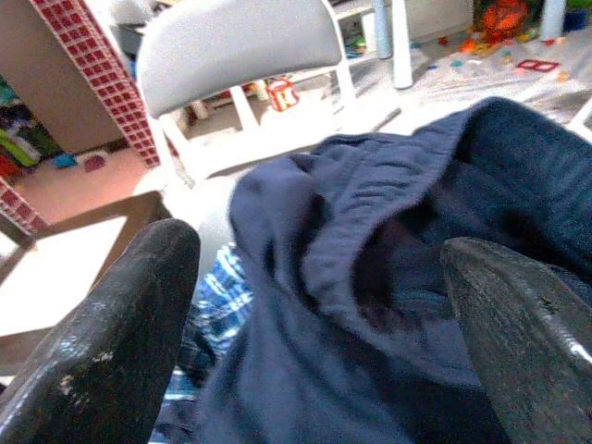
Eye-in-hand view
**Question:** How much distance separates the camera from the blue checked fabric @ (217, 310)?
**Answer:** Approximately 22.8 centimetres

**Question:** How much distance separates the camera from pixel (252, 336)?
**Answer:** Approximately 17.0 centimetres

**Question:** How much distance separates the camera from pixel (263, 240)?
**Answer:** Approximately 15.7 centimetres

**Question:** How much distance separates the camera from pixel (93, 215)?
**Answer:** Approximately 87.5 centimetres

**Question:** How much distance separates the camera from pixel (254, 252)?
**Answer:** Approximately 16.1 centimetres

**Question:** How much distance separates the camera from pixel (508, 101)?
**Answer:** Approximately 14.4 centimetres

